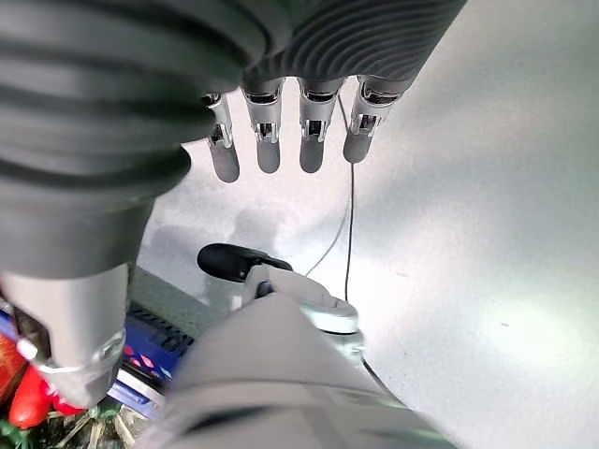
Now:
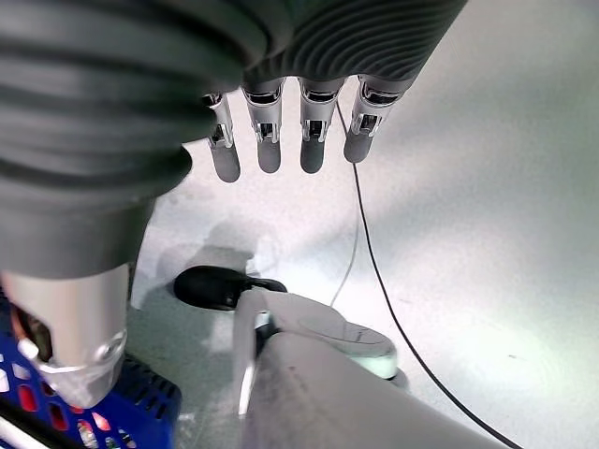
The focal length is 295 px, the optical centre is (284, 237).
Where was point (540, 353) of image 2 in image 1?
[533, 322]
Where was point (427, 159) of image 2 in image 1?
[426, 142]
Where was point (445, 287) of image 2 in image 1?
[441, 262]
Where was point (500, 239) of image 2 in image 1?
[496, 217]
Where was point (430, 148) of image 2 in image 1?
[429, 131]
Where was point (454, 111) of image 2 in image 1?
[454, 93]
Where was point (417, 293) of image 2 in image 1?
[414, 267]
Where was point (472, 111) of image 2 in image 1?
[472, 92]
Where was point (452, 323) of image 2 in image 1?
[446, 294]
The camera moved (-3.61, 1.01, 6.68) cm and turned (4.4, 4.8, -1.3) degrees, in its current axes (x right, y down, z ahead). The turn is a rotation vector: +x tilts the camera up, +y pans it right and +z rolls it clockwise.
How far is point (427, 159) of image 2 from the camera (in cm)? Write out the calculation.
In image 1: (426, 142)
Lens distortion: small
With the camera's turn undone = (426, 142) rotated by (-4.4, -4.8, 1.3) degrees = (396, 172)
Shift in x = 396 - 427 = -31 px
Pixels from centre = 396 - 284 = 112 px
Depth = (focal length × move right - pixels from centre × move ahead) / shift = (295 × (-3.61) - 112 × 6.68) / (-31) = (-1064.95 - 748.16) / (-31) = -1813.11 / (-31) = 58.5 cm
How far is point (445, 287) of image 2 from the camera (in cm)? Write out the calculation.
In image 1: (441, 262)
Lens distortion: small
With the camera's turn undone = (441, 262) rotated by (-4.4, -4.8, 1.3) degrees = (411, 287)
Shift in x = 411 - 445 = -34 px
Pixels from centre = 411 - 284 = 127 px
Depth = (focal length × move right - pixels from centre × move ahead) / shift = (295 × (-3.61) - 127 × 6.68) / (-34) = (-1064.95 - 848.36) / (-34) = -1913.31 / (-34) = 56.3 cm
